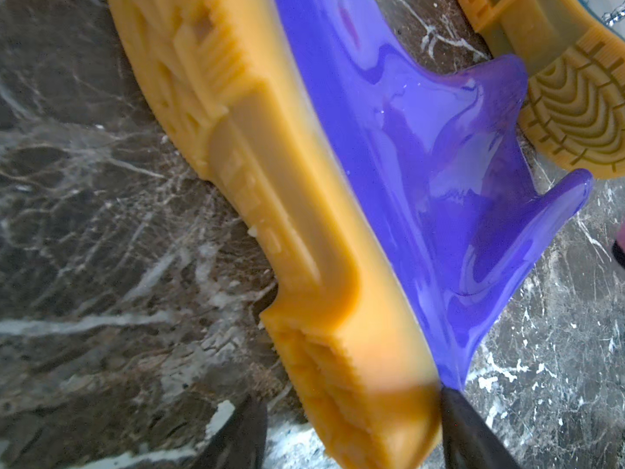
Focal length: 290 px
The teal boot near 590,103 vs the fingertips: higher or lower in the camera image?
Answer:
In the camera image, the teal boot near 590,103 appears higher than the fingertips.
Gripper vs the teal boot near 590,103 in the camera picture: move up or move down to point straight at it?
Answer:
Shift up.
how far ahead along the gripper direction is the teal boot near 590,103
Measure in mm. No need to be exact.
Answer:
Estimated 200mm.
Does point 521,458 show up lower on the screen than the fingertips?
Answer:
Yes.
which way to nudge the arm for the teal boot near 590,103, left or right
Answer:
Right, that's it.
